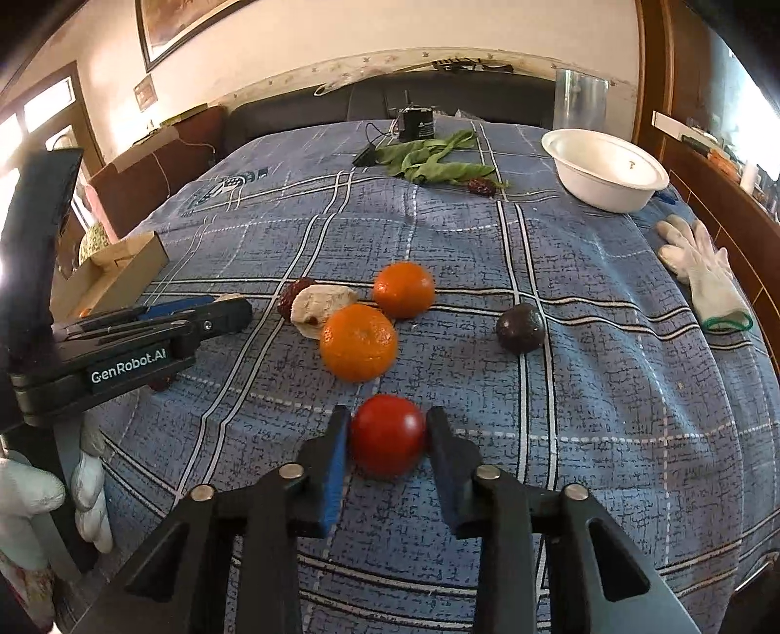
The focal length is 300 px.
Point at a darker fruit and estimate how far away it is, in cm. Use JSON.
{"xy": [521, 331], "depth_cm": 13.2}
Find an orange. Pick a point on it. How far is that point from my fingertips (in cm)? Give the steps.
Where the fingertips would meet: pixel (387, 419), depth: about 12.9 cm
Orange: pixel (359, 340), depth: about 12.6 cm
Ahead = object depth - fingertip depth = 12.6 - 12.9 = -0.3 cm
Right of the fingertips: about -1.2 cm
Down from the fingertips: about -3.5 cm
Straight-line distance = sqrt(ahead^2 + right^2 + down^2) = sqrt((-0.3)^2 + (-1.2)^2 + (-3.5)^2) = 3.7 cm
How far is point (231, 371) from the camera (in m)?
0.15
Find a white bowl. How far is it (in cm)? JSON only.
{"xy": [605, 170], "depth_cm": 23.9}
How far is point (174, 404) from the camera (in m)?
0.14
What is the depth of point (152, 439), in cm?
12.9
